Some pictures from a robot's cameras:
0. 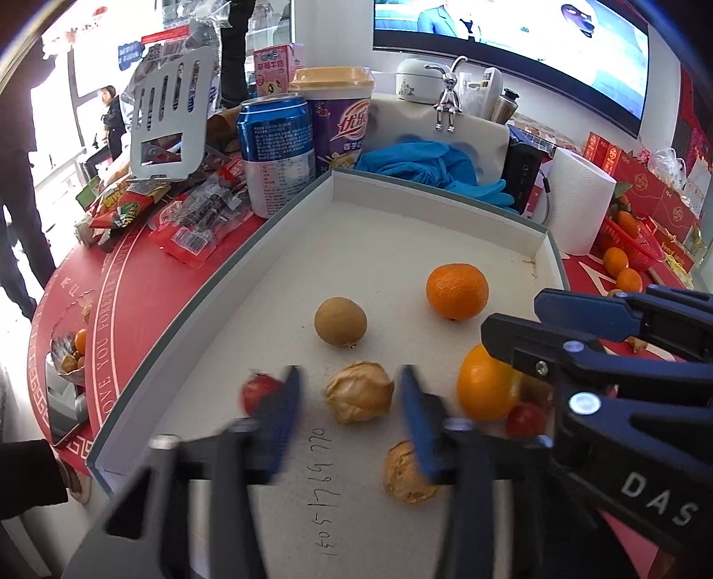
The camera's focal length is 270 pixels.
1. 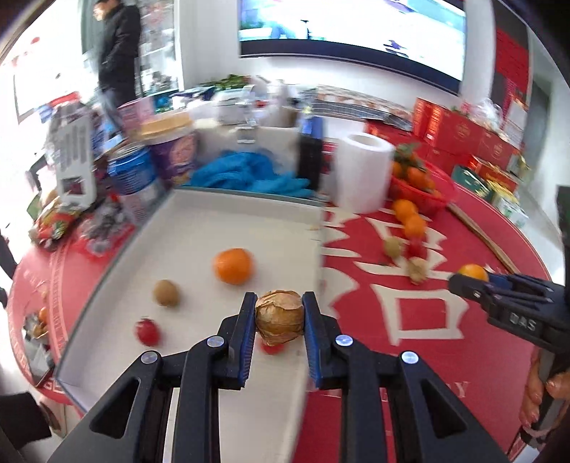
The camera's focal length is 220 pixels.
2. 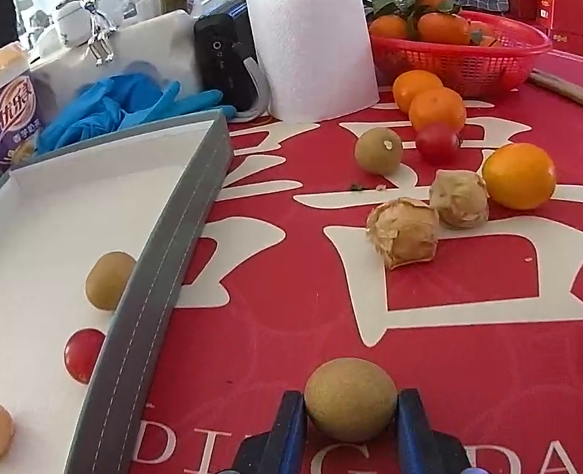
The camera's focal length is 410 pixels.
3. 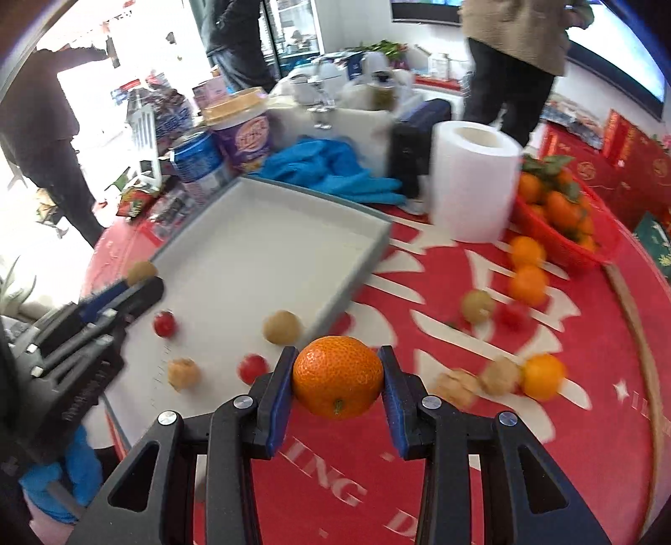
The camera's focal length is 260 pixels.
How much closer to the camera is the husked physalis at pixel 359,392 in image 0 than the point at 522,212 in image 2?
7.2cm
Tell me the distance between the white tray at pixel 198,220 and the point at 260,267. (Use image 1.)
approximately 11.5cm
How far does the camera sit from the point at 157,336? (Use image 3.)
approximately 21.0cm
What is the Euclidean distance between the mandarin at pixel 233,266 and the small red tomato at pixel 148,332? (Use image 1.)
approximately 9.7cm
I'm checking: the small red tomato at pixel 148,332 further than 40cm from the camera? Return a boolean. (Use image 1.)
false
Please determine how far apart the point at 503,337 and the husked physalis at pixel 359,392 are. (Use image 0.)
approximately 6.1cm
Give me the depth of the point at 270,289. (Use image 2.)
approximately 17.1cm
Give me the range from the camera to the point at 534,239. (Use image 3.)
approximately 19.8cm
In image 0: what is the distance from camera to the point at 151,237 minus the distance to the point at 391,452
approximately 9.2cm
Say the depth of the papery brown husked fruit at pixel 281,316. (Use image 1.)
approximately 9.9cm
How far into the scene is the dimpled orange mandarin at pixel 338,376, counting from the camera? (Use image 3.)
approximately 9.1cm
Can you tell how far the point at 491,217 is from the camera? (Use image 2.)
approximately 17.9cm
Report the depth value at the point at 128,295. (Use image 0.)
approximately 18.0cm
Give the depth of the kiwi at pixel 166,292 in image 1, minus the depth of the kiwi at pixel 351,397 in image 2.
7.3cm
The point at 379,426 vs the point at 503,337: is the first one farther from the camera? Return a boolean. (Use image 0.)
true
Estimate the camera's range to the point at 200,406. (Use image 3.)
approximately 17.0cm
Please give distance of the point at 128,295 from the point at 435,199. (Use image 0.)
approximately 28.0cm
